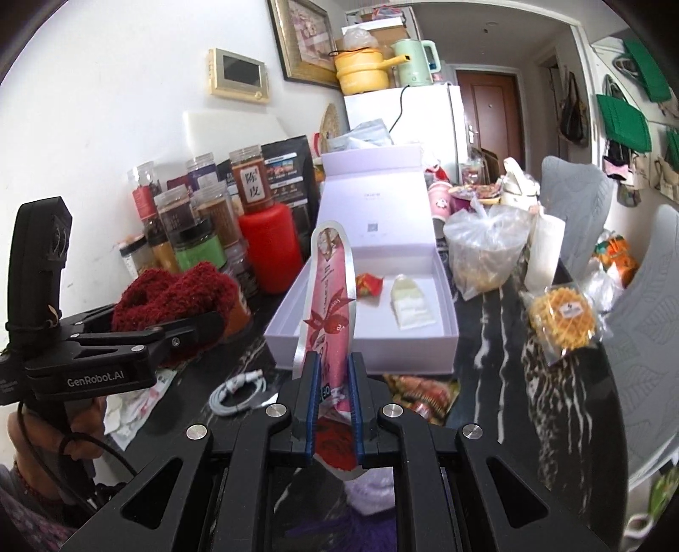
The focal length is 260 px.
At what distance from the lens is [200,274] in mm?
151

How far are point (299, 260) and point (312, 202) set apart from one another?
13.8 centimetres

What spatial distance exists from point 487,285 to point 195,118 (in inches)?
27.23

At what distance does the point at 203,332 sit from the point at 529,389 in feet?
1.056

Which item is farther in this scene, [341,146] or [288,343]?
[341,146]

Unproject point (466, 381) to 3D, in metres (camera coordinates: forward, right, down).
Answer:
(0.257, 0.150, 0.104)

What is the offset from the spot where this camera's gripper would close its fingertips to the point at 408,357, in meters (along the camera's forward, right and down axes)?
(0.141, 0.080, 0.036)

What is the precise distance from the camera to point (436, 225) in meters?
0.554

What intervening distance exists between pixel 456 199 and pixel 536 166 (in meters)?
3.297

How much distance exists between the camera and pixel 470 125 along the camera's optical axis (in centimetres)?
278.8

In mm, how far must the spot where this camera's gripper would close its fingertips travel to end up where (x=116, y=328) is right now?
157

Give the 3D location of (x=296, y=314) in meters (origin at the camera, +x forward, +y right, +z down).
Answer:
(0.387, -0.057, 0.036)

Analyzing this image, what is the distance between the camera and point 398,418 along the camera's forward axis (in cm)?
7.3

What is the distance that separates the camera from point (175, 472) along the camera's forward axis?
0.049 meters

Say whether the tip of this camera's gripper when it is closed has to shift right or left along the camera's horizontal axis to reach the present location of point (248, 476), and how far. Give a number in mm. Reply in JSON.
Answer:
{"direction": "left", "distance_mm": 22}

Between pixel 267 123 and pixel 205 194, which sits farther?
pixel 267 123

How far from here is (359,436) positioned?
6.9cm

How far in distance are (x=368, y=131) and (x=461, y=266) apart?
0.486m

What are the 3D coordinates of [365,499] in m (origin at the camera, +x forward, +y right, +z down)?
(0.150, 0.024, 0.159)

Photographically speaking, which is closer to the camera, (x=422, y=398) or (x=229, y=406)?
(x=422, y=398)

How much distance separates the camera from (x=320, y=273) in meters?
0.159

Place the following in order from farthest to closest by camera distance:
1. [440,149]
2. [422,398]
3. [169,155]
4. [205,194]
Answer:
[440,149] → [169,155] → [205,194] → [422,398]

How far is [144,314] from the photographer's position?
0.455 ft

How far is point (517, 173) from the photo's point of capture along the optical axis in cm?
40.2

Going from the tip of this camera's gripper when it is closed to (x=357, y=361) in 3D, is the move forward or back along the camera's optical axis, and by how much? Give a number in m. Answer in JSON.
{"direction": "back", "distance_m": 0.021}

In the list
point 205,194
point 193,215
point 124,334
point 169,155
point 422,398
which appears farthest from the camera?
point 169,155

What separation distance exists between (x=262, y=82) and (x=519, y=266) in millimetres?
830
